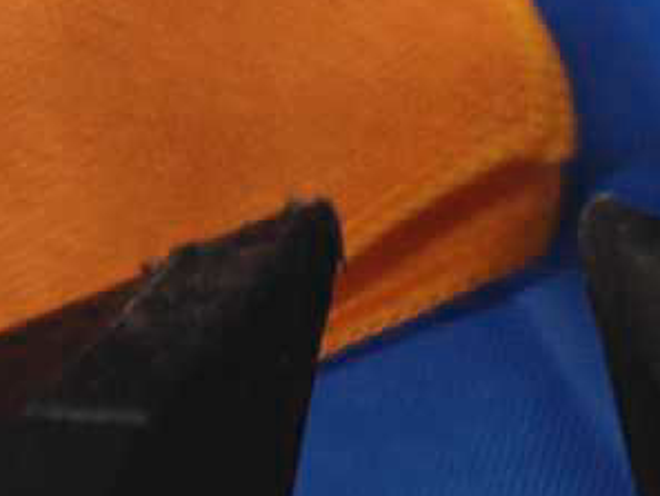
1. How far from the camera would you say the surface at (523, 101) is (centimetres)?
Maybe 20.4 centimetres.
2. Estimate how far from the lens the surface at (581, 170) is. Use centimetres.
20.1 centimetres or so.
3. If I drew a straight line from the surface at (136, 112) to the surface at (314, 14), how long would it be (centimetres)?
Best guess: 3.0 centimetres.
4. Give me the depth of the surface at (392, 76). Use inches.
Its depth is about 8.3 inches.
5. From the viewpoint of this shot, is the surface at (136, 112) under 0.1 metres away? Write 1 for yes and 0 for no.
0
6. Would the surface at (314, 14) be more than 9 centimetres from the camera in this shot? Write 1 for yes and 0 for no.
1
